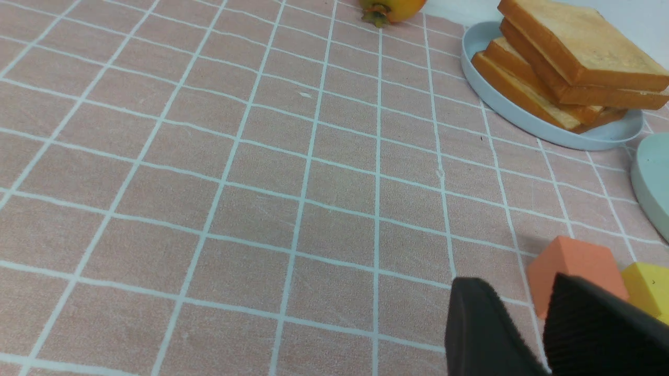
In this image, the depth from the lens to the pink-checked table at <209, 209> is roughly 25.0 centimetres.
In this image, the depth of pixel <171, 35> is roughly 34.1 centimetres.
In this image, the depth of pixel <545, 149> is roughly 39.6 centimetres.
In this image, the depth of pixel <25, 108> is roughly 25.9 centimetres.
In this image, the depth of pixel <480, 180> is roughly 34.0 centimetres.
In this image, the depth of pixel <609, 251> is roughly 26.7 centimetres.
